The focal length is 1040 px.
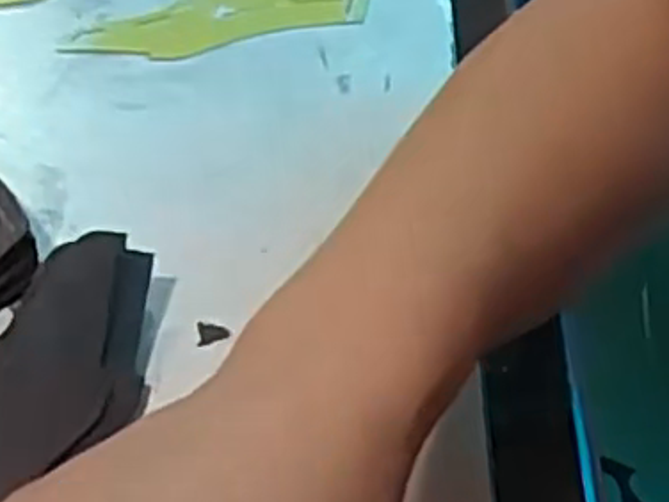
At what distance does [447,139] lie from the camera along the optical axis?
0.29m

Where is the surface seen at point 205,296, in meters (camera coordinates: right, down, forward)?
(-0.043, 0.015, 0.348)

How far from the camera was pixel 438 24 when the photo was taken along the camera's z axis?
1.518 ft

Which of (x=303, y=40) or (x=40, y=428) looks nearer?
(x=40, y=428)

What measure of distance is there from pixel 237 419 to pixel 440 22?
29.1 centimetres

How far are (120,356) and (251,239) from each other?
68 millimetres

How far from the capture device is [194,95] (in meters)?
0.42

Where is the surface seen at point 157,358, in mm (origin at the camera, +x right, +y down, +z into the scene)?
(-57, 34, 332)

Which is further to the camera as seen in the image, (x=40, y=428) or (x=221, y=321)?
(x=221, y=321)

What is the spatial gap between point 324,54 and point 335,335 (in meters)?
0.24

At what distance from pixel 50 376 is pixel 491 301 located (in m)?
0.13

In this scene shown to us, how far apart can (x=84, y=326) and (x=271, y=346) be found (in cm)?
10.6

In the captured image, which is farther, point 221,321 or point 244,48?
point 244,48

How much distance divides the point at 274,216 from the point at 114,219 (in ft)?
0.19

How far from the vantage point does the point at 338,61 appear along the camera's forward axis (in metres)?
0.44

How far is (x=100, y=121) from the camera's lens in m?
0.41

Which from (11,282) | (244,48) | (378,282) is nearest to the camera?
(378,282)

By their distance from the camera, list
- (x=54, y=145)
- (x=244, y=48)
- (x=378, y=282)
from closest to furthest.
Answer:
(x=378, y=282), (x=54, y=145), (x=244, y=48)

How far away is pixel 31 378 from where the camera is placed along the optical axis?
0.30m

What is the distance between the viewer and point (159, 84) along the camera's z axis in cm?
42.8

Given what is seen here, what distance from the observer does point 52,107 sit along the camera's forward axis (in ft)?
1.35

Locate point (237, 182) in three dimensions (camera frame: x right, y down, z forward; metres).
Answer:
(-0.036, -0.025, 0.381)

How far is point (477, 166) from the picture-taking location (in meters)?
0.28
